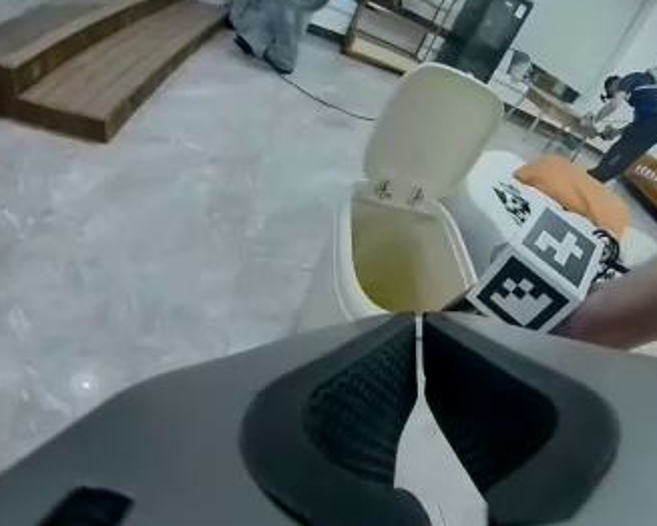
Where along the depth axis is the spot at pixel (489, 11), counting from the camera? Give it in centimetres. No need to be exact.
142 centimetres

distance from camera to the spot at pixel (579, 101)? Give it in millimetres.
2602 millimetres

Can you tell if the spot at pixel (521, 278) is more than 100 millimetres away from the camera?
yep

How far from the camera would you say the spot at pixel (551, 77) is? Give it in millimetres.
2481 millimetres

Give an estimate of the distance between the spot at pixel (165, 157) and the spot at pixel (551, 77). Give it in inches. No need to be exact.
155 inches

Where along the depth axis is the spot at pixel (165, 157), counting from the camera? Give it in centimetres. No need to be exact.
92 centimetres

